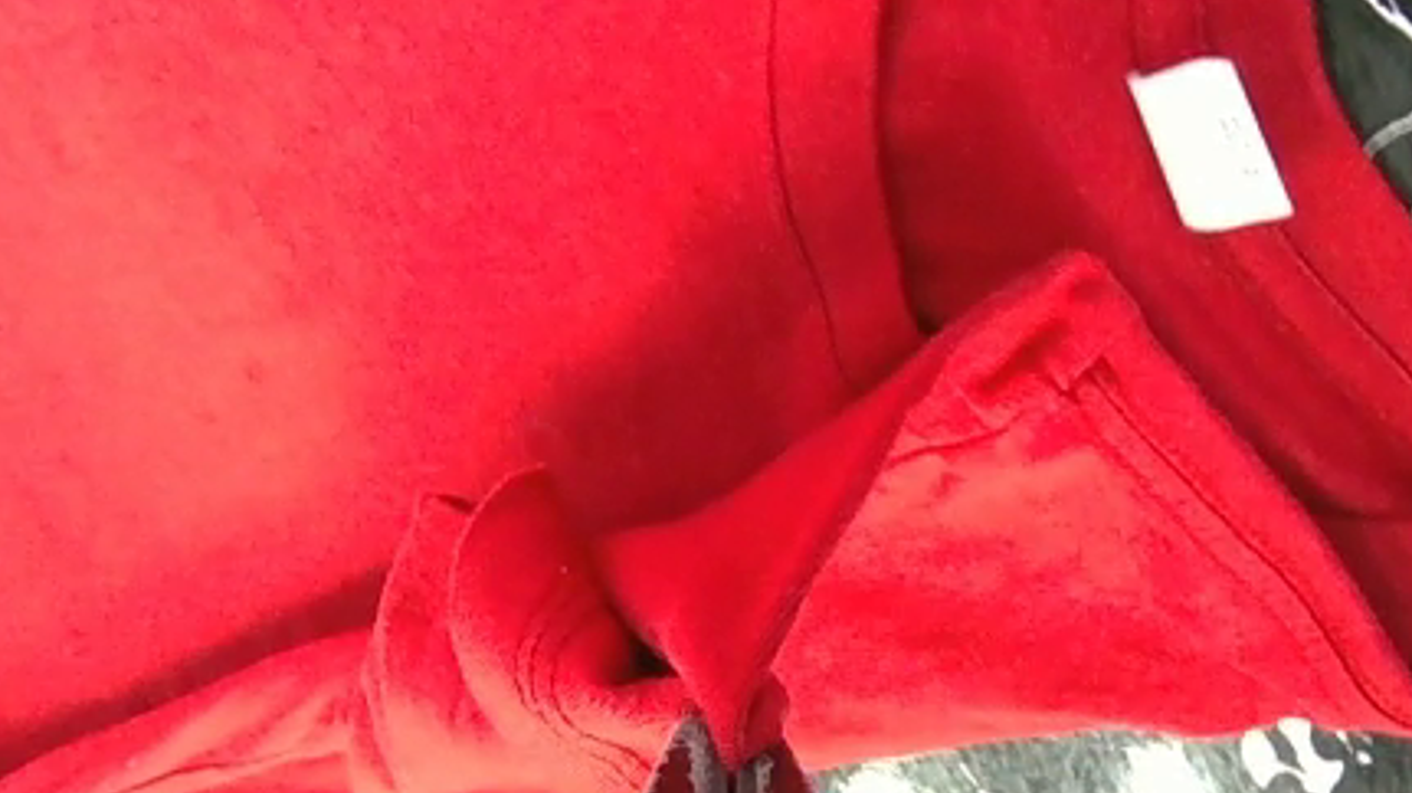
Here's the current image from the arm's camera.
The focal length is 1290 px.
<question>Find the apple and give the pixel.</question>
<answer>No apple in view.</answer>
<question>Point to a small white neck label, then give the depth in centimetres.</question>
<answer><1210, 142>, 20.5 centimeters</answer>
